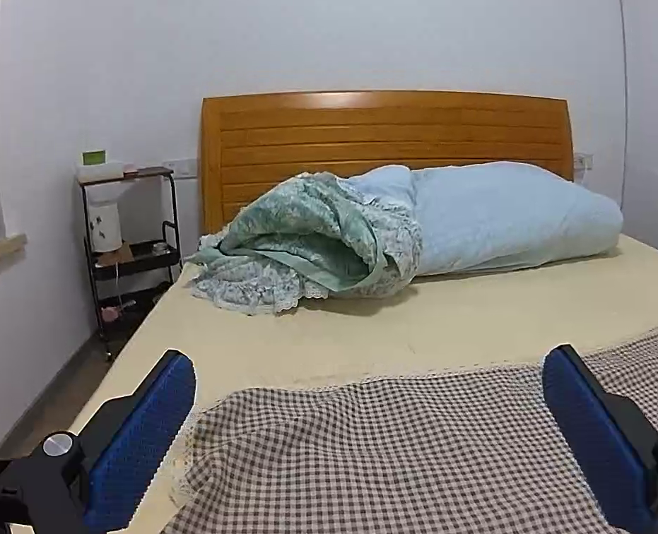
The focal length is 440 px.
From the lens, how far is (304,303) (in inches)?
44.77

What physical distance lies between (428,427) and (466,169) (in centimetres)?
110.9

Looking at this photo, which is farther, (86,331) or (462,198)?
(86,331)

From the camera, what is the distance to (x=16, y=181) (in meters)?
1.22

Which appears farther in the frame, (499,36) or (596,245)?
(499,36)

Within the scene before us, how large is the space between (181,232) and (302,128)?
0.71 meters

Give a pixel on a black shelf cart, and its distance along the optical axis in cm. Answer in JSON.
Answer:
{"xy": [132, 244], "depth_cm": 177.0}

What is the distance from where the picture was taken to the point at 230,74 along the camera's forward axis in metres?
1.75

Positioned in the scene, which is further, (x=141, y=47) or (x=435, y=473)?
(x=141, y=47)

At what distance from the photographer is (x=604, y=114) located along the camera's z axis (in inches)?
75.11

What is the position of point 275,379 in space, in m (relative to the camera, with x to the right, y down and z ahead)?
(-0.102, 0.211, 0.795)

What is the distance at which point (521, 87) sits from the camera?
185.1cm

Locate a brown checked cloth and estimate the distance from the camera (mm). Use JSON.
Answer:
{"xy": [408, 499], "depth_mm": 493}

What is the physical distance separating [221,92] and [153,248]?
74.9cm

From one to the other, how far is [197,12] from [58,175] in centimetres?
93.2

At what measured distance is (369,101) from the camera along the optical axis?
1788mm

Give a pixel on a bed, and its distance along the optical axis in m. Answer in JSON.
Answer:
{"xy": [464, 315], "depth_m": 1.027}

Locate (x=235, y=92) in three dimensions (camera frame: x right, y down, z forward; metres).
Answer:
(-0.425, -0.756, 1.780)

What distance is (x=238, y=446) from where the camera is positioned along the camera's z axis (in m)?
0.56

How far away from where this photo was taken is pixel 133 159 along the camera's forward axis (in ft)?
5.95

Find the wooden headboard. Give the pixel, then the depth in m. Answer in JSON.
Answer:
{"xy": [386, 131], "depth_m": 1.810}
